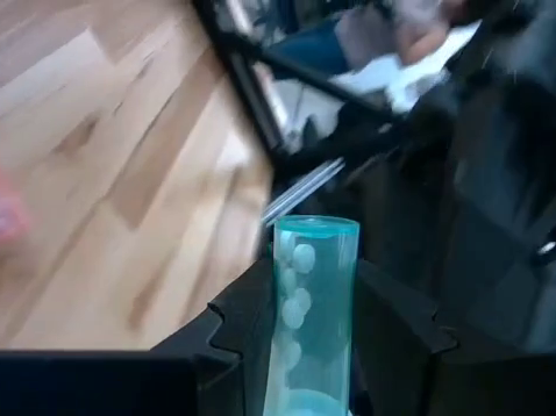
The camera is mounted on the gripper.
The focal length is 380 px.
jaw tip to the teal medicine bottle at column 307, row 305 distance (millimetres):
18
